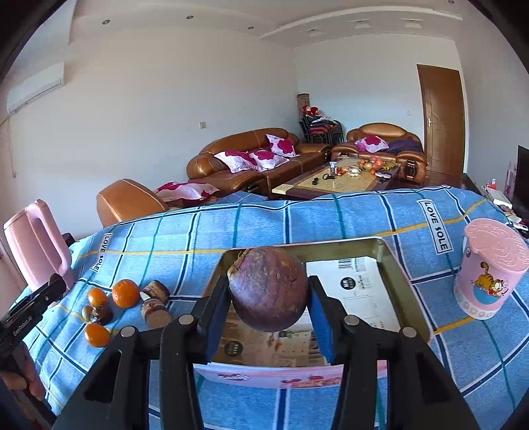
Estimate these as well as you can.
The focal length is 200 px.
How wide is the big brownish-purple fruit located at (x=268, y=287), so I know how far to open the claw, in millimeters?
~40 mm
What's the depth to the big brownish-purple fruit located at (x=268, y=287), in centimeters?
~9.6 cm
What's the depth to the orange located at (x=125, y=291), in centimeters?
~22.7 cm
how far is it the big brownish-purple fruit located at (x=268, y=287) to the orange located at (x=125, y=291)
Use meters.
~0.248 m
